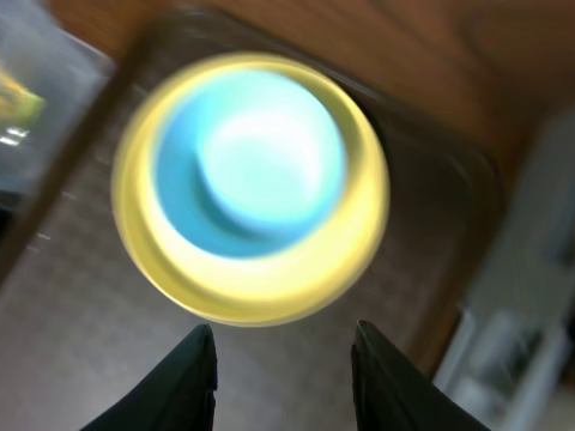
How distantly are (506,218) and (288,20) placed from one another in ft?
0.729

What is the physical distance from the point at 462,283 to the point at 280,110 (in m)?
0.177

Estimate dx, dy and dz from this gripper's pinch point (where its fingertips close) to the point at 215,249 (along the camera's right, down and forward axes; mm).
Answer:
(-46, -12, 163)

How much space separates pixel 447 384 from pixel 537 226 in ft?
0.370

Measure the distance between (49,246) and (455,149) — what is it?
312mm

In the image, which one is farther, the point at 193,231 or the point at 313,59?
the point at 313,59

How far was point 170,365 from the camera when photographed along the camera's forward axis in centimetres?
7.0

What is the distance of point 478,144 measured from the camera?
0.949 feet

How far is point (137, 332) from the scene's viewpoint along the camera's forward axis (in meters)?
0.278

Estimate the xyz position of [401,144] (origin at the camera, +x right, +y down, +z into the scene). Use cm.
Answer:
(8.5, -5.3, 29.1)

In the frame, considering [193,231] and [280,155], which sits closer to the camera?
[193,231]

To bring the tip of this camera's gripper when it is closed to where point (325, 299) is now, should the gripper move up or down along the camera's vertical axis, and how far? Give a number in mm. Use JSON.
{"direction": "down", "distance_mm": 25}

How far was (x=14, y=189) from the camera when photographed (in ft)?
0.923

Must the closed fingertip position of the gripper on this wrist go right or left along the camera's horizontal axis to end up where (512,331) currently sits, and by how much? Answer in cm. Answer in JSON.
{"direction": "right", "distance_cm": 12.5}

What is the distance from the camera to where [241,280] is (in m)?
0.277

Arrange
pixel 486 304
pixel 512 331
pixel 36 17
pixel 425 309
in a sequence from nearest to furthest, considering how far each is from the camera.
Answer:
pixel 512 331 < pixel 486 304 < pixel 425 309 < pixel 36 17

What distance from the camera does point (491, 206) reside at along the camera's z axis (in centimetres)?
28.3

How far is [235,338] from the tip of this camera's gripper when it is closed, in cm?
19.1

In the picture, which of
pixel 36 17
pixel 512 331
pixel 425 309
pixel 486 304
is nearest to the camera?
pixel 512 331

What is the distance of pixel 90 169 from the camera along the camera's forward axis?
0.963ft

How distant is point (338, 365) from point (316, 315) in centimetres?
3.7

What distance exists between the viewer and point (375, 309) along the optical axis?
0.903 feet

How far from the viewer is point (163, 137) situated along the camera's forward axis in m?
0.248

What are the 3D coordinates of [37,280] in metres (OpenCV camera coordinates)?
(-0.188, 0.049, 0.285)

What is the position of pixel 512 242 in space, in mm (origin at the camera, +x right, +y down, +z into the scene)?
(147, 18, 257)

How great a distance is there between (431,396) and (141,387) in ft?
0.153

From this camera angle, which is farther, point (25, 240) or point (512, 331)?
point (25, 240)
